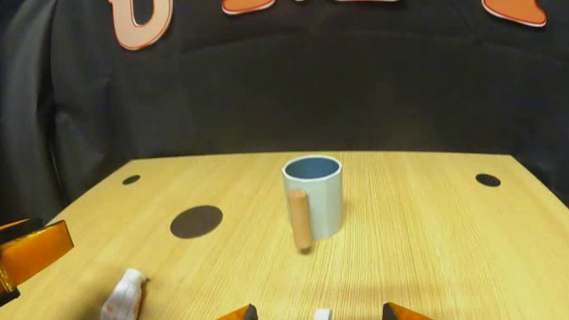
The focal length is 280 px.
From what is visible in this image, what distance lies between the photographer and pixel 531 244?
0.229 m

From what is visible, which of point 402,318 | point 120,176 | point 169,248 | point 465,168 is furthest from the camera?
point 120,176

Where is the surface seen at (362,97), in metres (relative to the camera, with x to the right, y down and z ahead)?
(0.154, -0.148, 0.513)

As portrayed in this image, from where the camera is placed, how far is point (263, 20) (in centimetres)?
47.1

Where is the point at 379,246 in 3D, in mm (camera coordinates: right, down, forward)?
(117, 119, 298)

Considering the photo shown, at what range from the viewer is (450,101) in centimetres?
46.0

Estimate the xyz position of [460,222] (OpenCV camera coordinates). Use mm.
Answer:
(247, 93, 309)

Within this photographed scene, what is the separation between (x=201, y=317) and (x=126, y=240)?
0.236 metres

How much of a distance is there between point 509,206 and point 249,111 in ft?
1.845

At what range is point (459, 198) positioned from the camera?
14.22 inches

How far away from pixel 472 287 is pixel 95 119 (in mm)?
1003

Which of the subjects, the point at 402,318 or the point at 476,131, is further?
the point at 476,131

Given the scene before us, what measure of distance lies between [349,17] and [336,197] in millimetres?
381

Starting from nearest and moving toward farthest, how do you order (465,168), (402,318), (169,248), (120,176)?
(402,318), (169,248), (465,168), (120,176)

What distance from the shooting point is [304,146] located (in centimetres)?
61.2

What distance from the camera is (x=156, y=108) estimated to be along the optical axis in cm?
66.4

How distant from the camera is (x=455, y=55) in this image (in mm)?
405

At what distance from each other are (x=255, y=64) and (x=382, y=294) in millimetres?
516

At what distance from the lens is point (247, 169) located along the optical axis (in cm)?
57.3

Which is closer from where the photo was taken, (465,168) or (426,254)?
(426,254)

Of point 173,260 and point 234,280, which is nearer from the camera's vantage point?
point 234,280

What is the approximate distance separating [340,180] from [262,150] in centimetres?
36.3

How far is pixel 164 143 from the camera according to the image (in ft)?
2.377
